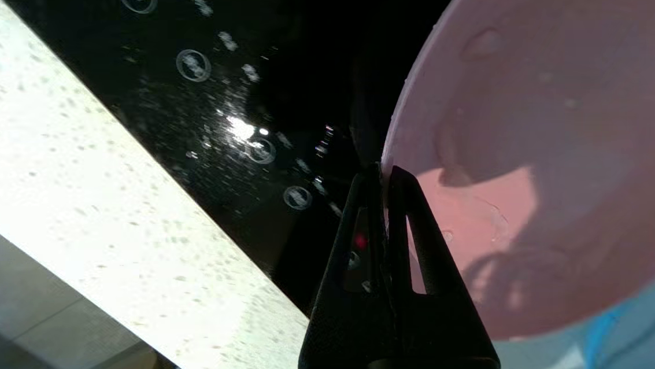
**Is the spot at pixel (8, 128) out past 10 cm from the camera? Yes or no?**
yes

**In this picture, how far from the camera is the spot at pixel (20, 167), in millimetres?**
184 mm

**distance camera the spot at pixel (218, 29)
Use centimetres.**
15.4 cm

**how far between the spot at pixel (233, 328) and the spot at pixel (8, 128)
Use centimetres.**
16.0 cm

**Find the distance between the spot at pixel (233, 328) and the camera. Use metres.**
0.243 m

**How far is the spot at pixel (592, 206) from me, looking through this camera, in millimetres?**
180 mm

